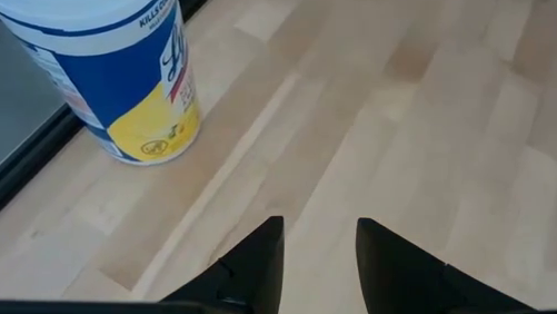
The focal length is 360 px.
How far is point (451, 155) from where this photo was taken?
400mm

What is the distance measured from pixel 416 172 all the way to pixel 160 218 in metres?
0.27

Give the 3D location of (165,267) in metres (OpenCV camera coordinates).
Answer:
(-0.102, 0.100, 0.322)

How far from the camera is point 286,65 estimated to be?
438 millimetres

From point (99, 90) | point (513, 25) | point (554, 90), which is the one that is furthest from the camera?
point (513, 25)

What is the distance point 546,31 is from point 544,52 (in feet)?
0.14

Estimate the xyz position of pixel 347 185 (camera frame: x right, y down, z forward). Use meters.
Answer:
(0.072, 0.030, 0.373)

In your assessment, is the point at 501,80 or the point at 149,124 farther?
the point at 501,80

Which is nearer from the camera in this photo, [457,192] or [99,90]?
[99,90]

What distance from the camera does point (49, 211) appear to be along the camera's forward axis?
0.34 m

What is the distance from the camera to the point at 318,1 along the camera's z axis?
492 millimetres

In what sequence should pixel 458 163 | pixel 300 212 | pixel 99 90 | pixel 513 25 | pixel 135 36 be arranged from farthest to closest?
pixel 513 25 → pixel 458 163 → pixel 300 212 → pixel 99 90 → pixel 135 36

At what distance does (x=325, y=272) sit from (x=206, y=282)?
0.28 meters

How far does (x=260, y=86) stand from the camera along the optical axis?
0.42 metres

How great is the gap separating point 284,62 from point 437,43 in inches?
8.27

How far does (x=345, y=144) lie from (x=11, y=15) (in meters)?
0.30

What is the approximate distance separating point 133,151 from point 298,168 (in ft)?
0.53

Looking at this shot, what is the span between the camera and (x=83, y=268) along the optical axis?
0.32 meters

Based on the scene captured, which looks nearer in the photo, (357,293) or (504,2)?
(357,293)

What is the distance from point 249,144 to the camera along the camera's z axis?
0.39 meters

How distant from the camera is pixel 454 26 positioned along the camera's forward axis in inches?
19.43

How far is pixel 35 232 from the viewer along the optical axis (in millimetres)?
327

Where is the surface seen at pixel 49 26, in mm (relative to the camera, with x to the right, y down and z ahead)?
(-126, -72, 201)
